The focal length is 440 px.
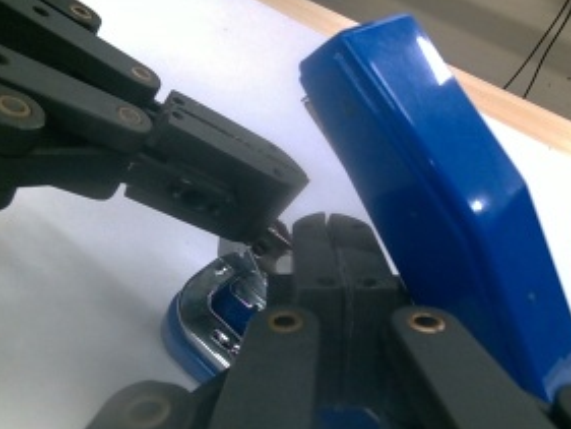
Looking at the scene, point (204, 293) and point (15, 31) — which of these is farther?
point (204, 293)

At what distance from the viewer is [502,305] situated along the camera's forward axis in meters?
0.07

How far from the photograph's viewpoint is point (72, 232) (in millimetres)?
160

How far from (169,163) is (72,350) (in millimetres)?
71

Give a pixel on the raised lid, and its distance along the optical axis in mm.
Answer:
[437,171], 68 mm

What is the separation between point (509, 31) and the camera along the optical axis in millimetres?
1156

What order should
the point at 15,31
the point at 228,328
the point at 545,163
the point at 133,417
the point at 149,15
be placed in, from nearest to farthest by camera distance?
the point at 133,417 < the point at 15,31 < the point at 228,328 < the point at 545,163 < the point at 149,15

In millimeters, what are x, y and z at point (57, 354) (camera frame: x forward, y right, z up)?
(128, -66, -41)

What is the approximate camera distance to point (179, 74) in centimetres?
25.0

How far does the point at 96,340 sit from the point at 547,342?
118 mm

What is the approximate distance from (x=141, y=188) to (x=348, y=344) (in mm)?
58

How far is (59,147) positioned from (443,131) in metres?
0.07

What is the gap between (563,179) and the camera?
0.760ft

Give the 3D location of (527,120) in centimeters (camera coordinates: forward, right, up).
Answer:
(31.9, 17.5, 6.8)

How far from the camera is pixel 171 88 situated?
239 millimetres

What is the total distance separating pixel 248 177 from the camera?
0.342ft

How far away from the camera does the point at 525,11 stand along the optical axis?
111.6 cm

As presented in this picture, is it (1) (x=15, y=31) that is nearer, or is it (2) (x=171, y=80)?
(1) (x=15, y=31)
